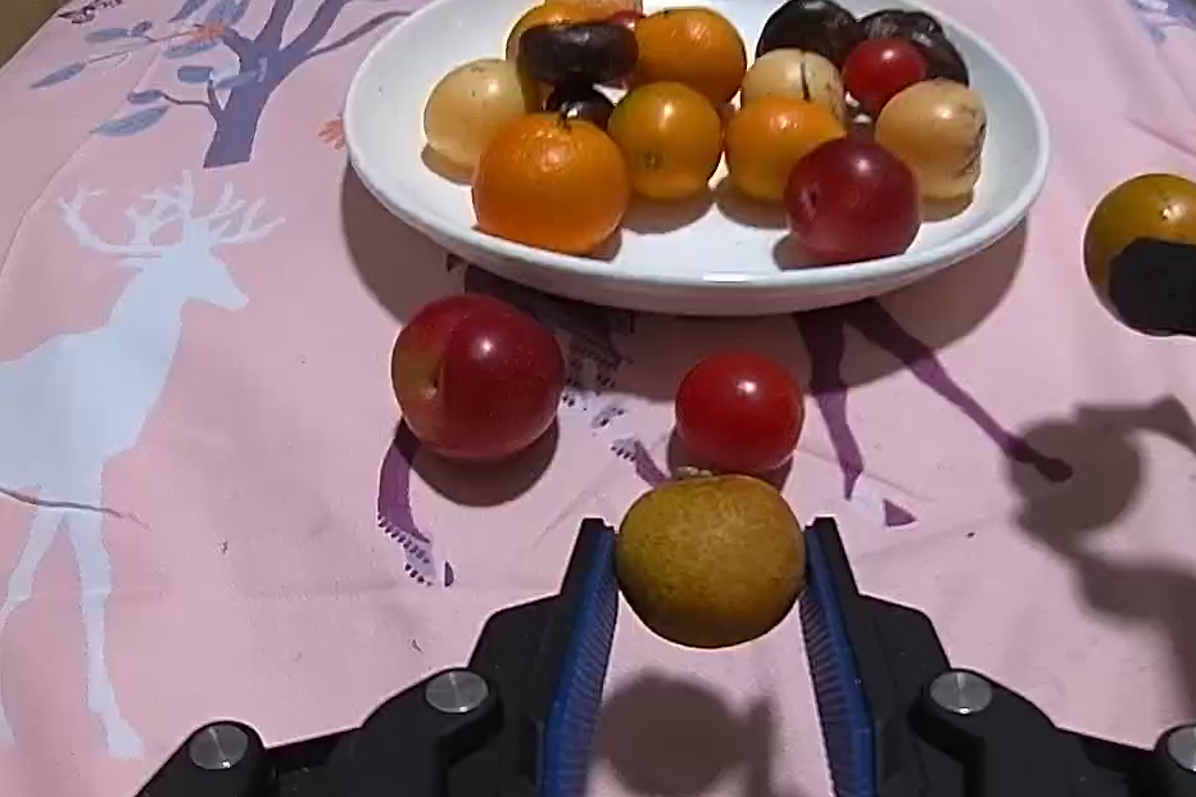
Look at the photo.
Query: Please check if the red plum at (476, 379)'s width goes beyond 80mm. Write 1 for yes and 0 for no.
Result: 0
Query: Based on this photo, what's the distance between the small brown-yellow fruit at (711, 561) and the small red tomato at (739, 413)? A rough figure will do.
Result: 7cm
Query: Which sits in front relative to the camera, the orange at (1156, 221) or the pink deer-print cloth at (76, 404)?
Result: the orange
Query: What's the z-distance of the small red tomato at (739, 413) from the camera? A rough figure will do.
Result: 18cm
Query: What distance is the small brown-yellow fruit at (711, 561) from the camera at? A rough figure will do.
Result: 11cm
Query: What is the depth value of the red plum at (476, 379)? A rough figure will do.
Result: 17cm
